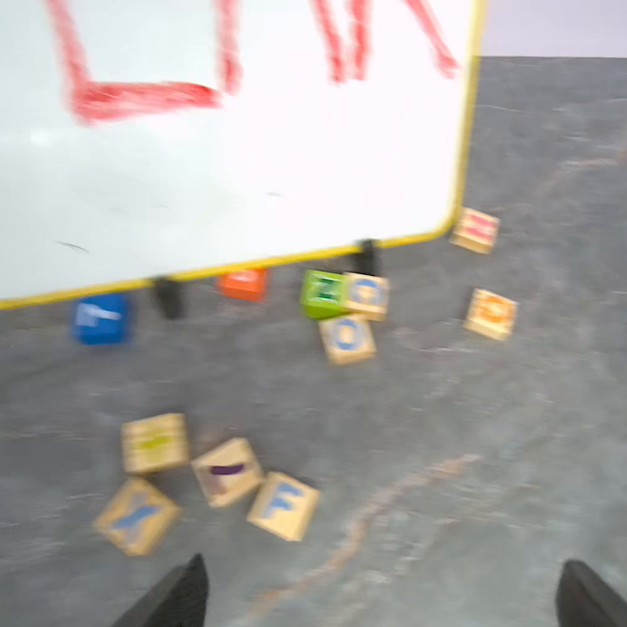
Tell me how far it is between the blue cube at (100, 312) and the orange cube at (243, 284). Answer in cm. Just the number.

9.7

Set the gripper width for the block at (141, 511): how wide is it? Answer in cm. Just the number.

3.6

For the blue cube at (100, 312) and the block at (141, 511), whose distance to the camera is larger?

blue cube

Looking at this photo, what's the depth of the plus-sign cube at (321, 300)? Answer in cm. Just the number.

30.8

